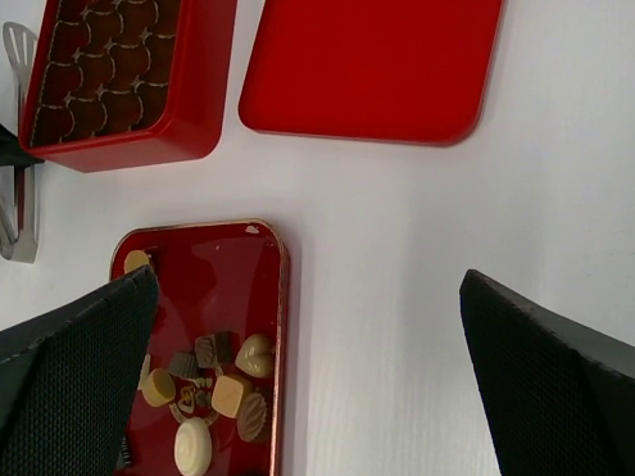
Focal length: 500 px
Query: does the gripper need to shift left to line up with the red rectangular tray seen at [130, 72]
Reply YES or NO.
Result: YES
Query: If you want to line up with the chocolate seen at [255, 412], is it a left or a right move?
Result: left
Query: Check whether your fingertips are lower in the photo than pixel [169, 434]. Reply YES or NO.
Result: NO
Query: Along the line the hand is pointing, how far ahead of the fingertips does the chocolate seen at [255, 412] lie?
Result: 3.1 centimeters
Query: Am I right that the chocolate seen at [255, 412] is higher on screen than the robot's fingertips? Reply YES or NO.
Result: NO
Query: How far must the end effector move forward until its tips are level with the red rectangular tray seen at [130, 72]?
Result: 27.5 centimeters
